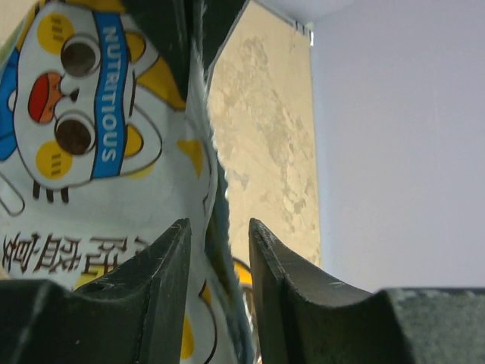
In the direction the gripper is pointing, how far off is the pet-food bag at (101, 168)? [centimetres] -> approx. 5.4 cm
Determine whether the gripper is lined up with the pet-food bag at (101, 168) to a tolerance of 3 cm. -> no
